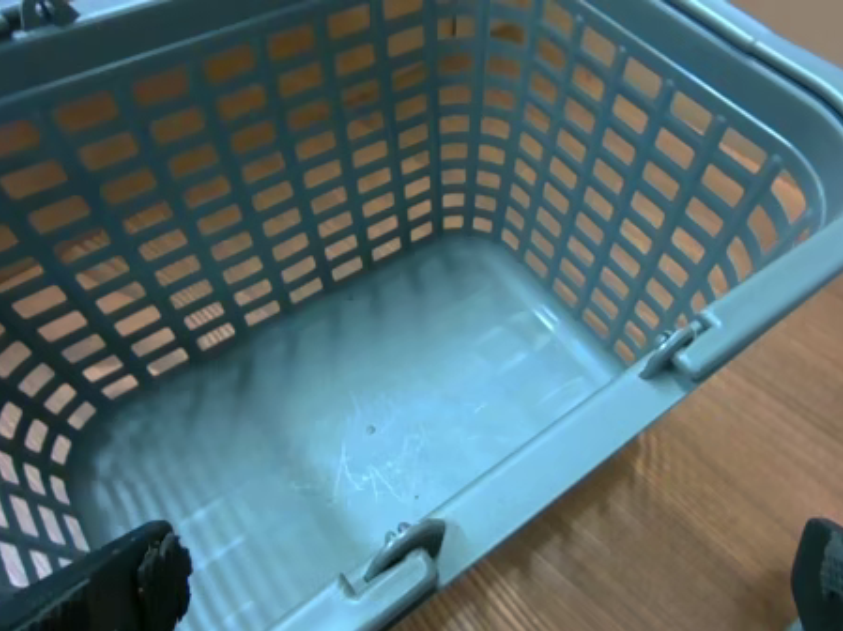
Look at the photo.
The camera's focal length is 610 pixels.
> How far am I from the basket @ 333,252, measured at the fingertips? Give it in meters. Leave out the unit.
0.394
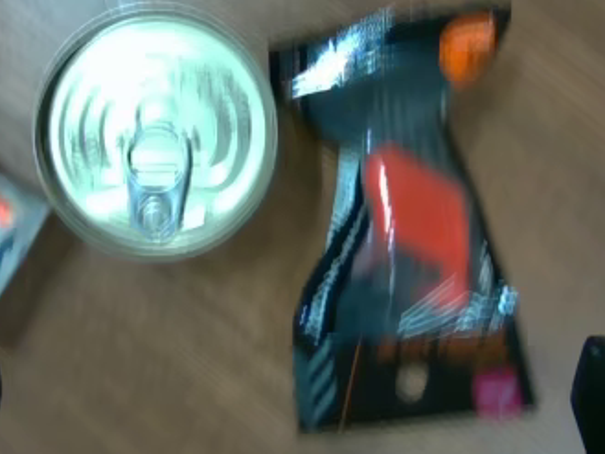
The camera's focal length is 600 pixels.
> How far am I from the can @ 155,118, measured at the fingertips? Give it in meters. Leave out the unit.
0.104
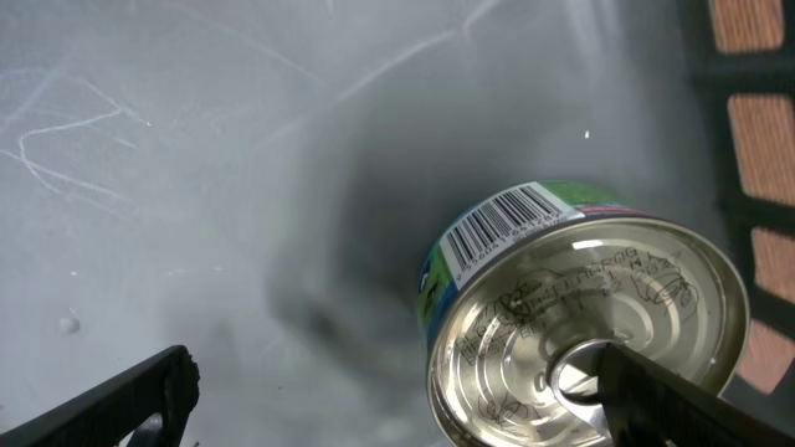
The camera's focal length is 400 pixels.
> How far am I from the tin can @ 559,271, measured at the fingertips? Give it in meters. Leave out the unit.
0.044
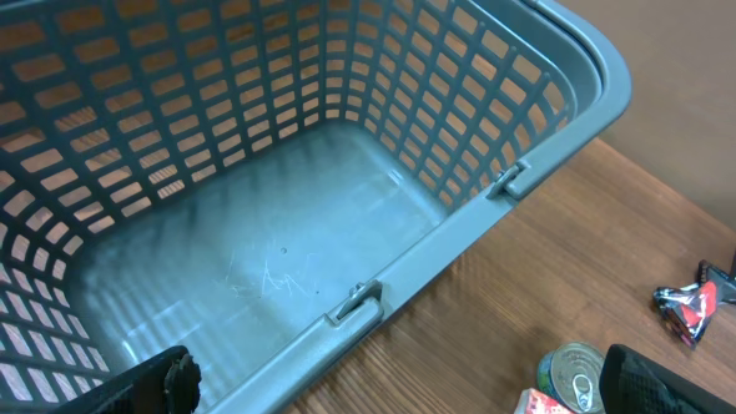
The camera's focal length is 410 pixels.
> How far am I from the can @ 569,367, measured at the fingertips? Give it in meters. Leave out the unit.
0.392
